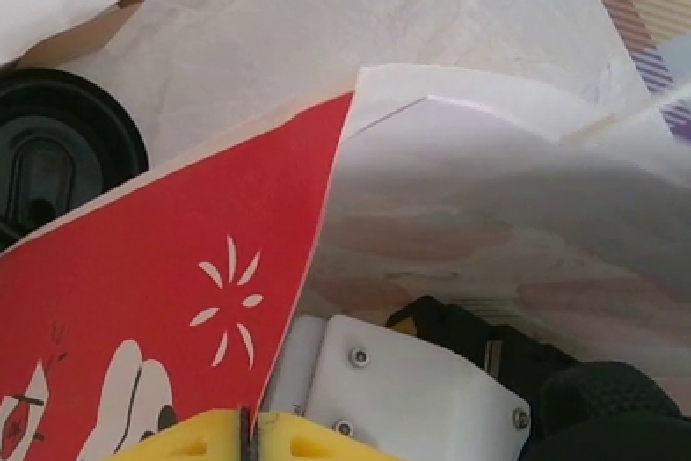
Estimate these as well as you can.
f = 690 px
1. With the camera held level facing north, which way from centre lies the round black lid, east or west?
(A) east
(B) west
B
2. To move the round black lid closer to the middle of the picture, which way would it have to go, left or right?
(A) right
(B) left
A
